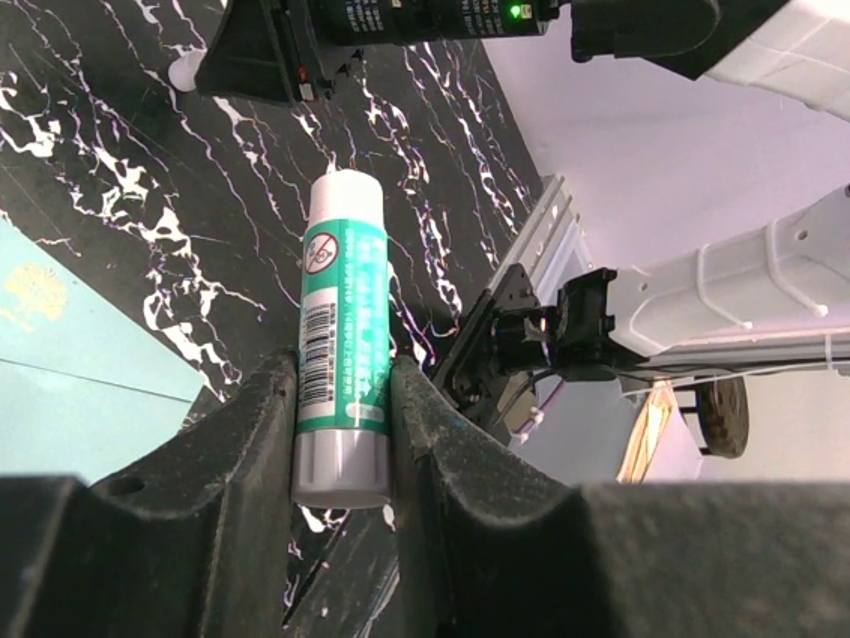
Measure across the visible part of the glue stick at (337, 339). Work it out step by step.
Real span ≈ 1.8 cm
Edge pixels: (299, 339), (388, 339)
Apparent span = 388 − 299 = 89 px
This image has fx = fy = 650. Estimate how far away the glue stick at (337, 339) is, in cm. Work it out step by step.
Distance = focal length × real span / apparent span = 650 × 1.8 / 89 = 13.1 cm
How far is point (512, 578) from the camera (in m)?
0.049
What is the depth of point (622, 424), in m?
0.886
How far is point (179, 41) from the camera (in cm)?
41.8
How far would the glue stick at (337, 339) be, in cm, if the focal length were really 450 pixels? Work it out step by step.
Distance = focal length × real span / apparent span = 450 × 1.8 / 89 = 9.1 cm
